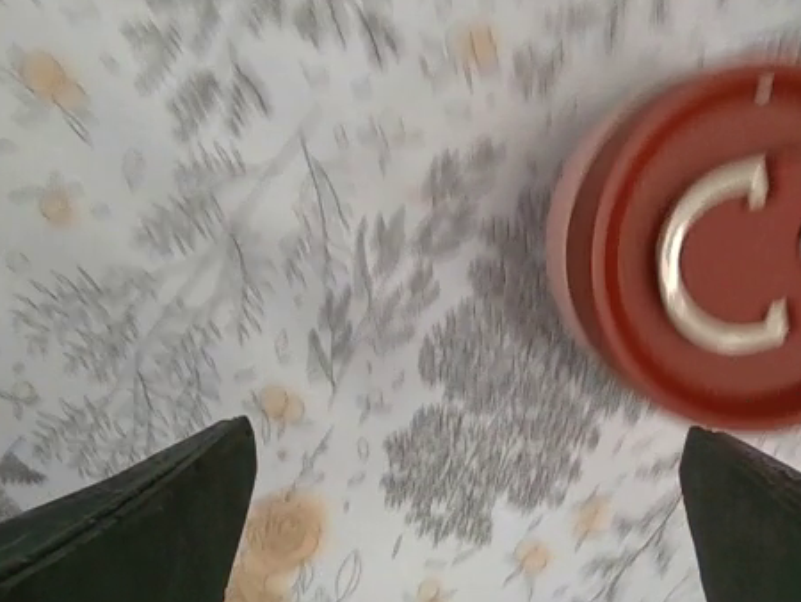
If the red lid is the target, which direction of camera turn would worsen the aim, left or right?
left
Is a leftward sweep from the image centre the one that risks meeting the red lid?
no
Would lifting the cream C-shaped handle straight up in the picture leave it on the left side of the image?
no
